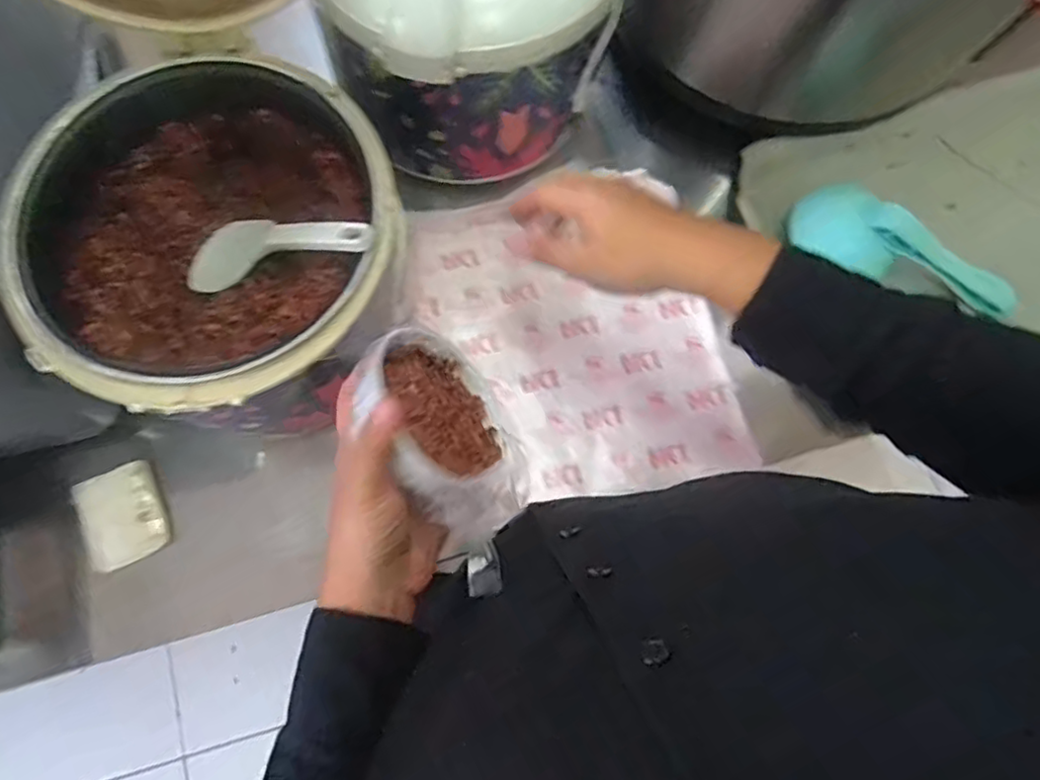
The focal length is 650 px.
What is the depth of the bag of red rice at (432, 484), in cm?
37.9
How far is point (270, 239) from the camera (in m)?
0.462
